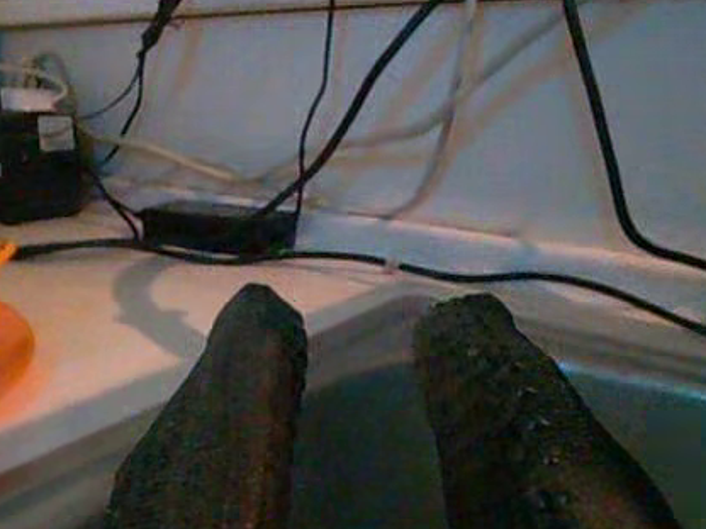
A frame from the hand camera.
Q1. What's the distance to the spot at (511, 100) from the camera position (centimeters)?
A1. About 43.9 centimeters from the camera.

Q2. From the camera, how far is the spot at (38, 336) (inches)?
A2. It's roughly 14.5 inches from the lens.

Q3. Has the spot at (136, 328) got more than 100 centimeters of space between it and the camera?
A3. No

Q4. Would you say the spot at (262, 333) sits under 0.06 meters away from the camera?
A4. No

